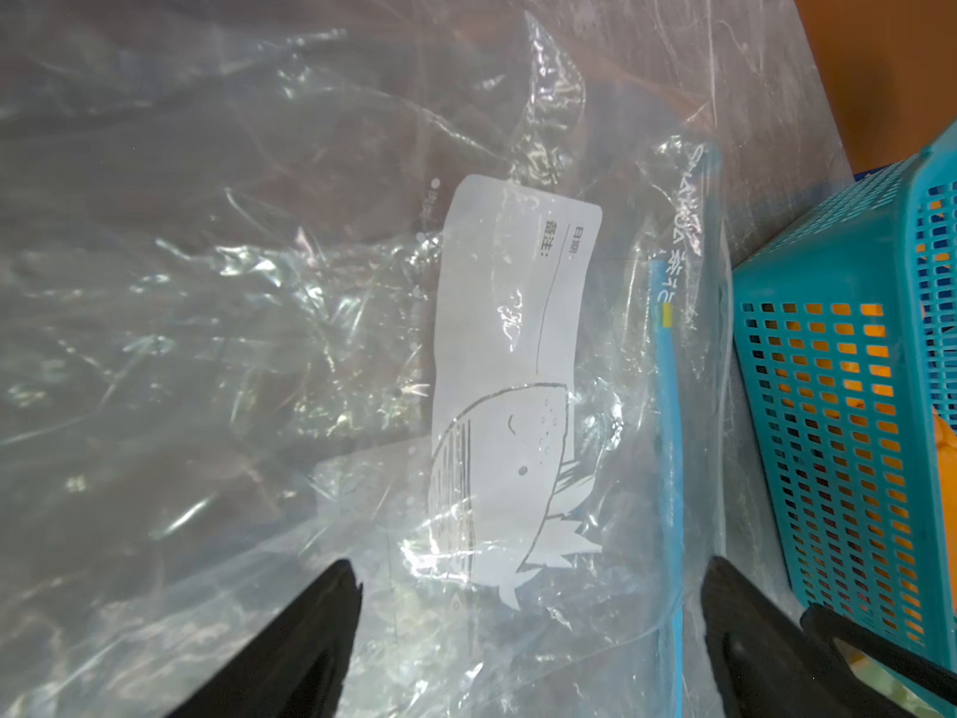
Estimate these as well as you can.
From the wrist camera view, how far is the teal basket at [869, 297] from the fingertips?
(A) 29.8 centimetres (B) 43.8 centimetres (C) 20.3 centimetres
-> C
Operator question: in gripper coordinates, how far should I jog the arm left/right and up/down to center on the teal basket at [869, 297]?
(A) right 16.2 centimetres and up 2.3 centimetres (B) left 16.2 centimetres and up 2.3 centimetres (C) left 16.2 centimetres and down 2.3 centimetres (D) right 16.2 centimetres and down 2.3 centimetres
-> A
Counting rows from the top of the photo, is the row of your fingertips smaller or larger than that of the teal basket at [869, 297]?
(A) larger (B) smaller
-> A
